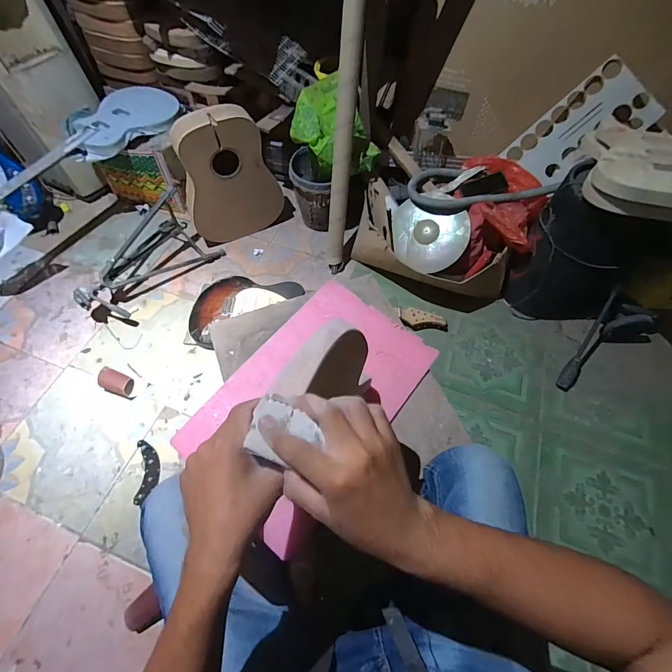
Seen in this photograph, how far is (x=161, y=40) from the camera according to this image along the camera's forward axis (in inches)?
52.50

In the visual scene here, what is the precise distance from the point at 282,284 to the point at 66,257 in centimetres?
92.4

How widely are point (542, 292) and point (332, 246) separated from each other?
0.777 metres

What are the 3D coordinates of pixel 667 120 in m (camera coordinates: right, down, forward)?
(1.205, -0.788, 1.259)

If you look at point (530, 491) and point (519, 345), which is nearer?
point (530, 491)

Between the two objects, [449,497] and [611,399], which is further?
[611,399]

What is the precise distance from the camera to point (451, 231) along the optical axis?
122.1 centimetres

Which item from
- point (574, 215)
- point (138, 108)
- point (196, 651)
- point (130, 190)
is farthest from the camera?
point (130, 190)

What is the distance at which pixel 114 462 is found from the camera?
1071 mm

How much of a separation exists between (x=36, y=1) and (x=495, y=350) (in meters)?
2.004

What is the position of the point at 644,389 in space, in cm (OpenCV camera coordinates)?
(107.4, 18.1, 123.1)

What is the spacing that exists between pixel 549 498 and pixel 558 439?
191 mm

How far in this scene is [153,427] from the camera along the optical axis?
1128mm

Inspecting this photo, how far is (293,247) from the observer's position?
1.517 m

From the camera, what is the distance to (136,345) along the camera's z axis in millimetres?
1264

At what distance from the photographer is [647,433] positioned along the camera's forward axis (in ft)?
3.816

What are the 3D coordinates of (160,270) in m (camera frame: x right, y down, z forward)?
(-0.732, -0.275, 1.431)

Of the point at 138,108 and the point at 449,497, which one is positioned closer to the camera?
the point at 449,497

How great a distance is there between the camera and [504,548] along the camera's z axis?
29.9cm

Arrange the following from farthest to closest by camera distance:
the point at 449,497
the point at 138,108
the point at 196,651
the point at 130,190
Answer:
1. the point at 130,190
2. the point at 138,108
3. the point at 449,497
4. the point at 196,651

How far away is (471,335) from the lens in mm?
1328

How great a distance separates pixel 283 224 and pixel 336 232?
1.215 ft

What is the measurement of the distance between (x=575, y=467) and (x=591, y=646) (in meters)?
1.034
